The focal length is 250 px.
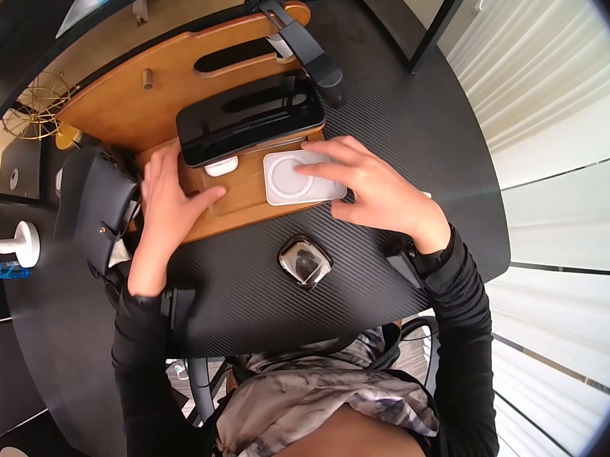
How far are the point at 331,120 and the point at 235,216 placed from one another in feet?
0.609

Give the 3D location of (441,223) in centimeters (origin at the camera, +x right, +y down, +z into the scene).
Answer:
(13.9, -0.4, 22.8)

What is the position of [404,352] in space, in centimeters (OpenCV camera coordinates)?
(51.9, 62.0, 109.2)

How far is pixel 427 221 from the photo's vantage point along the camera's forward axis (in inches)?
8.86

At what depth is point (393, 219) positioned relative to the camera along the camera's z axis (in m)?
0.234

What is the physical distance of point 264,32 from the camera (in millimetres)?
166

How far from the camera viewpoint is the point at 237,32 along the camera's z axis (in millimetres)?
159

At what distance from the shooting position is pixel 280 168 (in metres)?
0.289

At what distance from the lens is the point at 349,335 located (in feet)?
1.332

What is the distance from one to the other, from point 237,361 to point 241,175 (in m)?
0.402

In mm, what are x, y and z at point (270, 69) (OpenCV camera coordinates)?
(-32, -171, 231)

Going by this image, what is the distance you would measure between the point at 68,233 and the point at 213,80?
11.19 inches

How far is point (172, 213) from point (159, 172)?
0.054 m

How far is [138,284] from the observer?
0.751 ft

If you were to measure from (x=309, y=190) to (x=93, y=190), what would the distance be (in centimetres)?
26.6

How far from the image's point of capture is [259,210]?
0.306m

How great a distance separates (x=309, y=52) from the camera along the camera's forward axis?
0.171 m
